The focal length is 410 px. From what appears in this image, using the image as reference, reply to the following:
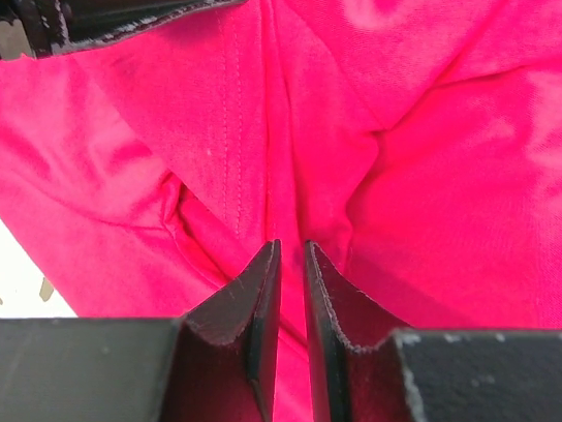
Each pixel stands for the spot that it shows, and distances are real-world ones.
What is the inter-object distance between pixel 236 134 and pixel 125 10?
0.197ft

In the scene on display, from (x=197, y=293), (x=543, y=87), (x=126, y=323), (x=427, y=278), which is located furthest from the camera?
(x=197, y=293)

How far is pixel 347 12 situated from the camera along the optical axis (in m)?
0.139

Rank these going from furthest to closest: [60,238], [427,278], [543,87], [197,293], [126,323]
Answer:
[60,238] > [197,293] > [427,278] > [543,87] > [126,323]

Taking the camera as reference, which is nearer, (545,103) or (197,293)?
(545,103)

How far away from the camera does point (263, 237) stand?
0.172 meters

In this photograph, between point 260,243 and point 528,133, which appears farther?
point 260,243

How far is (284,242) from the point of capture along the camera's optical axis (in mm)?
169

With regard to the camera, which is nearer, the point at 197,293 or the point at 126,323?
the point at 126,323

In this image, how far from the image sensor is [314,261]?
122mm

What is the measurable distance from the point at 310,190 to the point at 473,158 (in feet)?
0.202

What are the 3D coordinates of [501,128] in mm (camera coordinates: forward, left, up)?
(135, -75, 28)

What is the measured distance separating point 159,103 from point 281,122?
0.060 meters

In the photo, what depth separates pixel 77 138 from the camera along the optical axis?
0.229 m

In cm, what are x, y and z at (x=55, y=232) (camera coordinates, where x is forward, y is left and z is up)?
(24.4, 13.4, -1.3)

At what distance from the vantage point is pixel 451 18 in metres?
0.124

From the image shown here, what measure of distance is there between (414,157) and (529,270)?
0.183 ft

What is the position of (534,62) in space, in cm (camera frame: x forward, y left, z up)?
(12.5, -8.1, 4.7)

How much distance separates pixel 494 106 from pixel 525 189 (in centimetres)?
3.0

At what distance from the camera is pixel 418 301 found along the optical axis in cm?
15.6

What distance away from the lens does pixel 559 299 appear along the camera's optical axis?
0.439ft

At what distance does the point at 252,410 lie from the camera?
2.65 inches

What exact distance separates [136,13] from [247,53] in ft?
0.154
